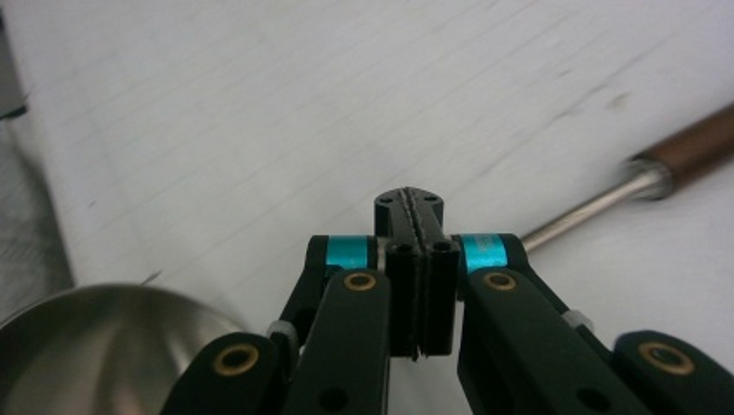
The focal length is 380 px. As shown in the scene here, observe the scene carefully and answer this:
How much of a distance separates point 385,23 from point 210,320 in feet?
0.55

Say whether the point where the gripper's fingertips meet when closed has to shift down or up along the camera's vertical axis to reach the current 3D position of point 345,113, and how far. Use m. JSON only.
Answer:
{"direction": "up", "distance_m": 0.048}

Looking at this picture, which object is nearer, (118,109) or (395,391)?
(395,391)

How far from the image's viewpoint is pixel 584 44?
0.561ft

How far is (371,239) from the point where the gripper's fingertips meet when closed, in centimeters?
2.7

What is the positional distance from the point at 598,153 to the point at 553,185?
0.078 feet

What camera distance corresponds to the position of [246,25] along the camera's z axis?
0.704 ft

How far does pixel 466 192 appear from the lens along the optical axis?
0.14 meters

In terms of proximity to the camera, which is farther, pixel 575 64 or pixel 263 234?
pixel 575 64

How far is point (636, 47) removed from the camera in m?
0.17

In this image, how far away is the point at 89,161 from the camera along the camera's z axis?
0.17 meters

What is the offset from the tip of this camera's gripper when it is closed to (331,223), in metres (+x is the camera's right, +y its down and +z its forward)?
(-0.022, 0.000, 0.027)

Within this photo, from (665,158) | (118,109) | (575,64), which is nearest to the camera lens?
(665,158)

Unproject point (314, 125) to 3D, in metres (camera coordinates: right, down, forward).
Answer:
(-0.023, -0.036, 0.166)

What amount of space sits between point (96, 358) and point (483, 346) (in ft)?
0.32

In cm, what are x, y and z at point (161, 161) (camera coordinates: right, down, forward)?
(-9.2, -2.0, 16.8)

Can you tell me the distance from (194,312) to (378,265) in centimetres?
6.0

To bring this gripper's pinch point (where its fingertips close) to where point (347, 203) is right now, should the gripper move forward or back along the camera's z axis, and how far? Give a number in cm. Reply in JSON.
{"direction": "forward", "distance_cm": 3.0}

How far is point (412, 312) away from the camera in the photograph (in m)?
0.08

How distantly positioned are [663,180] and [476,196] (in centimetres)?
6.0

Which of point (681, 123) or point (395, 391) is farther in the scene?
point (681, 123)

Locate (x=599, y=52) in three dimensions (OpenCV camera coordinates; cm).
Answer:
(10.4, -6.9, 16.7)

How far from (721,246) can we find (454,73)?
11.6 centimetres

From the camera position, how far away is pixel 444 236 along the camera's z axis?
7.9 cm

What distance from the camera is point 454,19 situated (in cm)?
19.2

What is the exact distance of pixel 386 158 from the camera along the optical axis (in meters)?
0.15

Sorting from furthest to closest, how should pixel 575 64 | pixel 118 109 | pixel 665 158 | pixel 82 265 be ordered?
pixel 118 109, pixel 575 64, pixel 82 265, pixel 665 158
